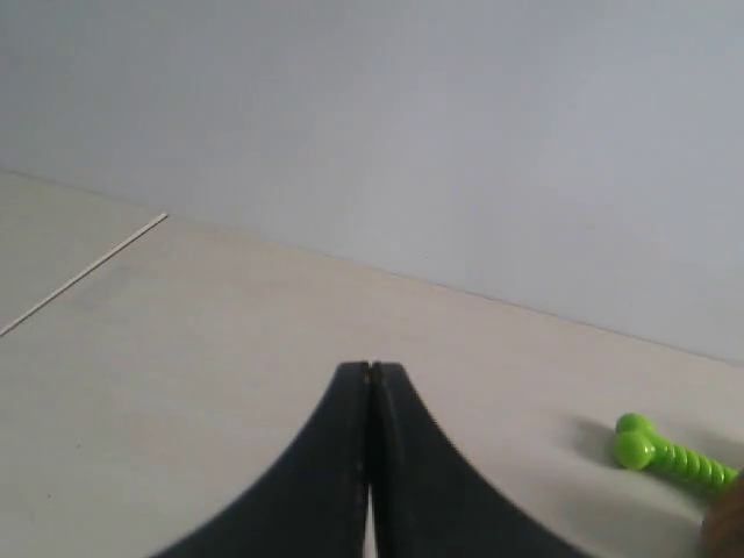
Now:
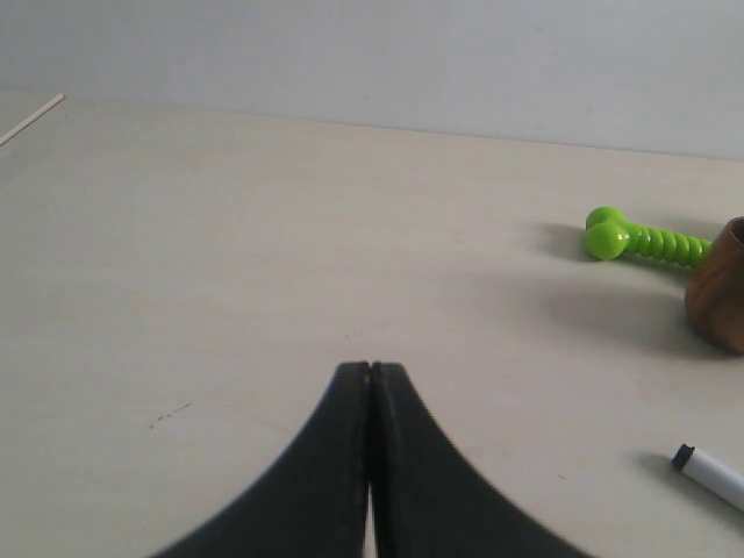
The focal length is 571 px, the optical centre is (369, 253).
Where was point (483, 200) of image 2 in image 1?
[521, 380]
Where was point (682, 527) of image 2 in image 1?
out of view
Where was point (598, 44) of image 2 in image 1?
[645, 251]
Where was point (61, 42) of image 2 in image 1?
[176, 172]
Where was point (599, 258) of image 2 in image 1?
[624, 466]
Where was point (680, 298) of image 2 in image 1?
[698, 525]
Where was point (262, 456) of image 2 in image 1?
out of view
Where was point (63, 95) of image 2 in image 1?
[166, 214]
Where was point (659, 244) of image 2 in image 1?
[683, 464]
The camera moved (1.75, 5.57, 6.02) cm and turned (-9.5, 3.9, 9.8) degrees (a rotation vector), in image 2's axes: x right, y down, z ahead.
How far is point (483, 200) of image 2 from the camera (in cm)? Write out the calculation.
Same point in image 1: (521, 380)
Lens distortion: small
With the camera's turn undone = (521, 380) rotated by (9.5, -3.9, -9.8) degrees = (488, 259)
Shift in y = 259 − 200 = 59 px
Pixels from centre = 259 − 253 = 6 px
Depth = (focal length × move down − pixels from centre × move ahead) / shift = (571 × 5.57 − 6 × 6.02) / 59 = (3180.47 − 36.12) / 59 = 3144.35 / 59 = 53.3 cm
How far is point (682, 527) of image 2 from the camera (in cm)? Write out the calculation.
Same point in image 1: out of view, so can't triangulate
Depth ≈ 28.3 cm
